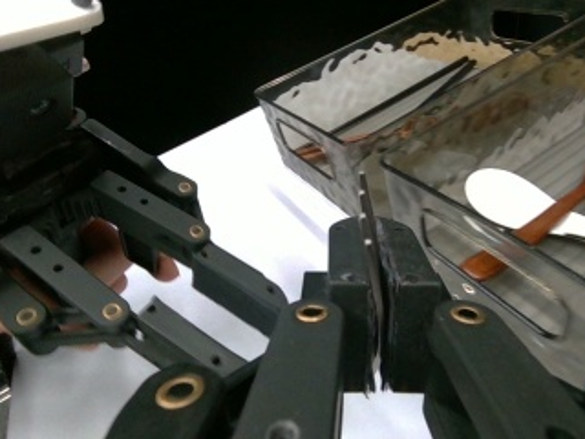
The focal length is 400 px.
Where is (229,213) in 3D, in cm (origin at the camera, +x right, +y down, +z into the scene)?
(-5.6, -0.6, 36.6)

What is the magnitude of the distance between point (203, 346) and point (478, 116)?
211 millimetres

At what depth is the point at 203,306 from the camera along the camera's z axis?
28.8 cm

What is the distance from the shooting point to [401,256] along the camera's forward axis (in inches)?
3.24

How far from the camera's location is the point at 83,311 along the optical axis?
0.135m

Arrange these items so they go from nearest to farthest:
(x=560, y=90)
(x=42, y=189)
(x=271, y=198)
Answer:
(x=42, y=189)
(x=560, y=90)
(x=271, y=198)

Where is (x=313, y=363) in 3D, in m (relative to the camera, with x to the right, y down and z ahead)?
(0.003, 0.021, 0.057)

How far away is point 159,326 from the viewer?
0.434 feet

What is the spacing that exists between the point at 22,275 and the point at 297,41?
739 mm

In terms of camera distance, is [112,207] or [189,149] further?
[189,149]

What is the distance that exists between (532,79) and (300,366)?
0.273 metres

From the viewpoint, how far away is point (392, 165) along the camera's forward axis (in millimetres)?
231

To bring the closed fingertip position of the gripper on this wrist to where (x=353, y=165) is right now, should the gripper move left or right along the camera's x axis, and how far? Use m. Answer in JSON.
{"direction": "right", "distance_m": 0.021}

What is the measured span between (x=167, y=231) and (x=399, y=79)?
0.343 meters

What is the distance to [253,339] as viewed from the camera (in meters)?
0.253

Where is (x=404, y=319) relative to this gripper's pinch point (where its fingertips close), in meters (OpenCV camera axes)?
(0.003, 0.010, -0.037)

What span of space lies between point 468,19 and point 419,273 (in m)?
0.443

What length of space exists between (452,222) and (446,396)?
128 millimetres

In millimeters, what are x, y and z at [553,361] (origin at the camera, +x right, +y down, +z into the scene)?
(117, 64, 168)

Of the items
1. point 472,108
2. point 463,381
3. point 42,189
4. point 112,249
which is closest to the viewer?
point 463,381

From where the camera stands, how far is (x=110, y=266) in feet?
0.653

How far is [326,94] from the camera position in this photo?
38.9 centimetres

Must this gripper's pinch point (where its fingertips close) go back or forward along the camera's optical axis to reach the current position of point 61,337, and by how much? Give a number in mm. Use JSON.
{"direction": "forward", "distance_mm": 26}

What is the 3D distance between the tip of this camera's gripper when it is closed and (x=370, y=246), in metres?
0.023

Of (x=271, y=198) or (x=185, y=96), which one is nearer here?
(x=271, y=198)

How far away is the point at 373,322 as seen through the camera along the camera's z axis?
0.078 metres

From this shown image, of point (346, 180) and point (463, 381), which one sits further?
point (346, 180)
